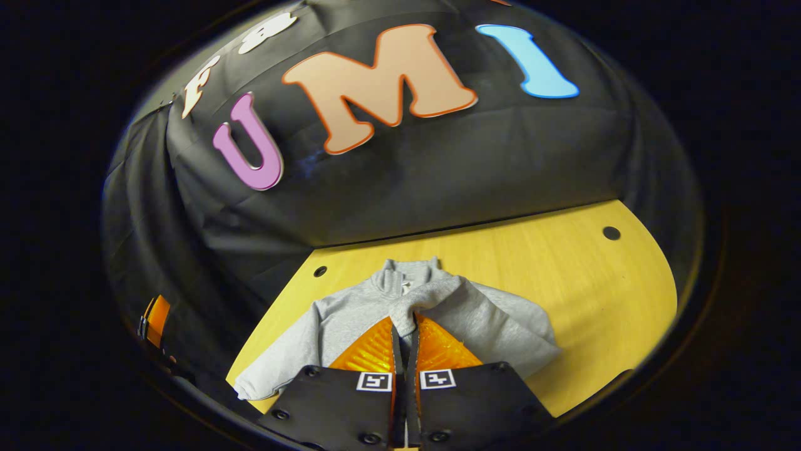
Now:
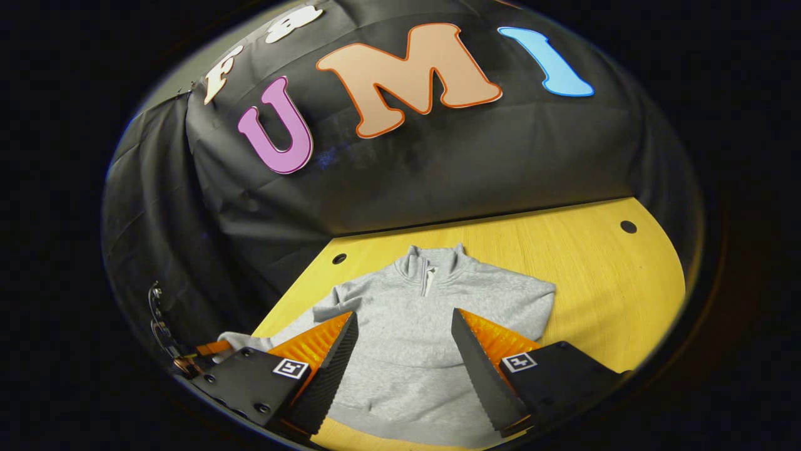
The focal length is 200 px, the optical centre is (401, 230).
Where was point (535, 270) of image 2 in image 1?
[509, 284]
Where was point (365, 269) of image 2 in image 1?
[345, 282]
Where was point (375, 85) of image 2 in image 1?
[342, 97]
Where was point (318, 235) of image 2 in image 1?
[300, 247]
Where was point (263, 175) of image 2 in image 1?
[240, 191]
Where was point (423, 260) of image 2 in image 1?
[399, 274]
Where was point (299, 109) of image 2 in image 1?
[267, 126]
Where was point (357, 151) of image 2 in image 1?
[328, 166]
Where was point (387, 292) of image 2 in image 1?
[365, 306]
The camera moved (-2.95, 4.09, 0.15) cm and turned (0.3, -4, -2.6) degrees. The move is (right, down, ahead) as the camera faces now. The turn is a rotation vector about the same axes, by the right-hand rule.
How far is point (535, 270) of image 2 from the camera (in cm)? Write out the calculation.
Same point in image 1: (509, 284)
Lens distortion: too large to triangulate
Depth by eye ≈ 31.0 cm
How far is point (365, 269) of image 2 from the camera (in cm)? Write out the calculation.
Same point in image 1: (345, 282)
Lens distortion: too large to triangulate
Depth by eye ≈ 53.0 cm
